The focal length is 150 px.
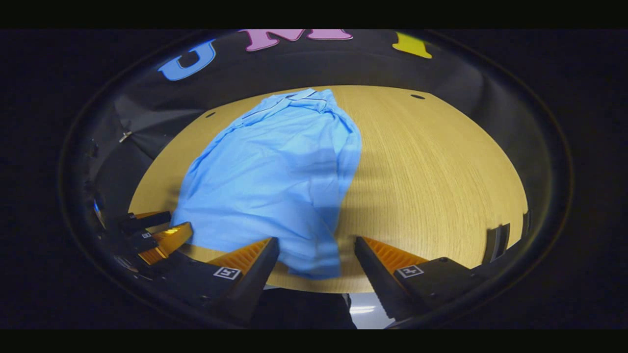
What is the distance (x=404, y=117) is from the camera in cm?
27.0

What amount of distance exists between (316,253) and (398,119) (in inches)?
13.81

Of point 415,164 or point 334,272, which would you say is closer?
point 334,272

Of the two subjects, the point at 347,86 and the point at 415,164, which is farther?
the point at 347,86

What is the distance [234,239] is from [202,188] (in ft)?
0.46

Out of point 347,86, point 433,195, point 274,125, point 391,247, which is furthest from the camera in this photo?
point 347,86

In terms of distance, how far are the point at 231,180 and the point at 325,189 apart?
0.15 meters

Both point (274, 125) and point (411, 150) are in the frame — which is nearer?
point (411, 150)

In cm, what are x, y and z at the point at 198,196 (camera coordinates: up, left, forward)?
(-1.7, 20.7, 20.1)

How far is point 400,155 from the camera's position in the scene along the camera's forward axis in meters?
0.20

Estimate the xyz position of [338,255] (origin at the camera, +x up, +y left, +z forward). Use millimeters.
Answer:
(-82, -26, 143)

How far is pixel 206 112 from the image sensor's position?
0.56 metres

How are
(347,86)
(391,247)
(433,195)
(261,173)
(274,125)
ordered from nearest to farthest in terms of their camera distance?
(391,247) < (433,195) < (261,173) < (274,125) < (347,86)

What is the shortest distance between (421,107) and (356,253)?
0.53m

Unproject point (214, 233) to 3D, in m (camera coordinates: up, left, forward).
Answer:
(-0.073, 0.143, 0.165)

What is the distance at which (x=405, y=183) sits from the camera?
0.577 ft

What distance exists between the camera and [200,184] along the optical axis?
221mm

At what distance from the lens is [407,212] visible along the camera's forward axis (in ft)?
0.51

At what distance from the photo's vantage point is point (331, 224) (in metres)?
0.16

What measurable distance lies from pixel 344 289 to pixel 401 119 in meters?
0.39

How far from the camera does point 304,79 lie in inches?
18.12

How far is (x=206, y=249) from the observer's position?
6.05 inches

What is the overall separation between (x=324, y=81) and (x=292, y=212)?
2.084 ft
